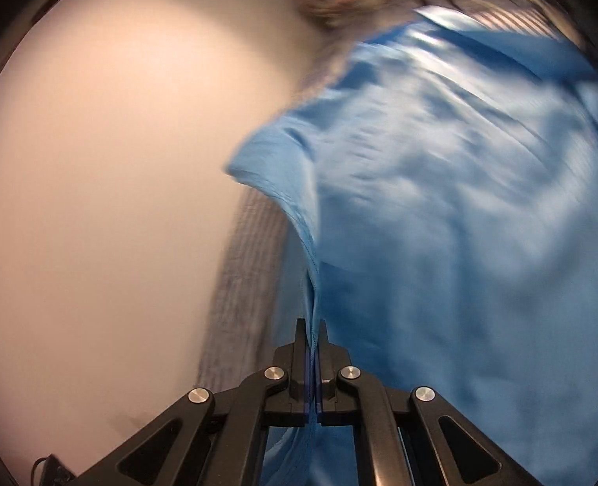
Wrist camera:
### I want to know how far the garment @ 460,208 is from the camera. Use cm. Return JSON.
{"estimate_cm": 14.9}

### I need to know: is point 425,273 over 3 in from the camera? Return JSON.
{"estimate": true}

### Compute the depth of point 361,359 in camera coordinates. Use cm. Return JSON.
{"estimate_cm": 13.9}

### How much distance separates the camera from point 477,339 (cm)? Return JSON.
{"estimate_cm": 10.9}

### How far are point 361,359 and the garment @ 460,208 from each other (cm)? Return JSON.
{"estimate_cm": 12.9}

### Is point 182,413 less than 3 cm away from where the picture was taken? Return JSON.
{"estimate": false}

